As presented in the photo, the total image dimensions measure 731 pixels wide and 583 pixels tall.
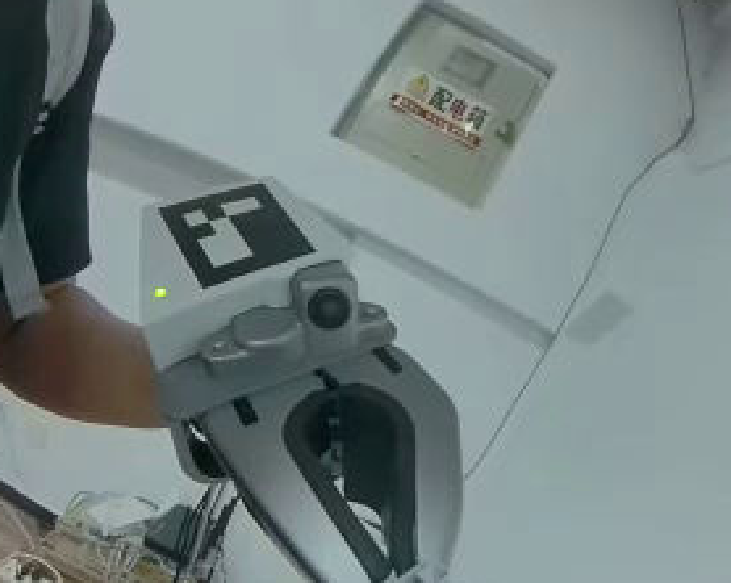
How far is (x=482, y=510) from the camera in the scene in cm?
110.2

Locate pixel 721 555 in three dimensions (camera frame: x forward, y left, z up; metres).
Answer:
(0.359, -0.538, -0.375)

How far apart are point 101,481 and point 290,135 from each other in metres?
1.29

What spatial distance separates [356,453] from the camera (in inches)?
6.46

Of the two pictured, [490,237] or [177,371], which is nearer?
[177,371]

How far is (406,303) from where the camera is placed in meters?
1.17

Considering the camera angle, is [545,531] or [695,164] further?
[695,164]

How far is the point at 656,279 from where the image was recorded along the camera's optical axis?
893 millimetres

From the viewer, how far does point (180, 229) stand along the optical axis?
0.18 meters

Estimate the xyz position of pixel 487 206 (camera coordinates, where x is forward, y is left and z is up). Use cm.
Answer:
(112.4, -33.8, 25.4)

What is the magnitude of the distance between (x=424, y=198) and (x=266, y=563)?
125.5 cm

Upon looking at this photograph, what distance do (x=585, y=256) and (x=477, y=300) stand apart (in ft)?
1.17

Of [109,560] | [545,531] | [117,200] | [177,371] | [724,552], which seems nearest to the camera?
[177,371]

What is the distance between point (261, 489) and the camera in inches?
4.59

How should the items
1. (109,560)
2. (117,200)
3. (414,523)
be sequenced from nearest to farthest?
1. (414,523)
2. (109,560)
3. (117,200)

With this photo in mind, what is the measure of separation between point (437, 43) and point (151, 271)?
1.30 meters

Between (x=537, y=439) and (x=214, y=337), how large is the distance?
1.11 m

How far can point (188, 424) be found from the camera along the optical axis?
149mm

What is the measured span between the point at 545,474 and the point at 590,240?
0.71 m

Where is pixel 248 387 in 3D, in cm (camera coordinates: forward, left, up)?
(15.3, 4.6, -3.6)

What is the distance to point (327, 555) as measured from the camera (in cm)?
9.7

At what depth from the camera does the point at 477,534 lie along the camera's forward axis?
105.5 centimetres
